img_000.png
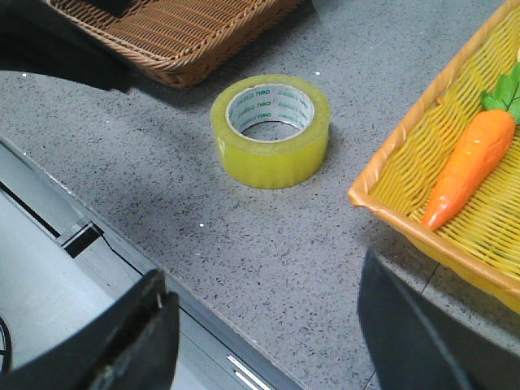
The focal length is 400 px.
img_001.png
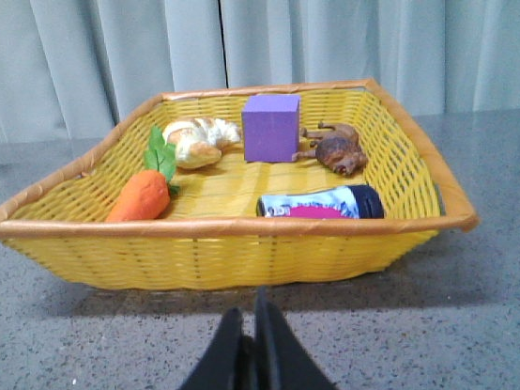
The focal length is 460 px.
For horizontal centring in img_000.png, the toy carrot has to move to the left.
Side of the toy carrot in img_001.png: left.
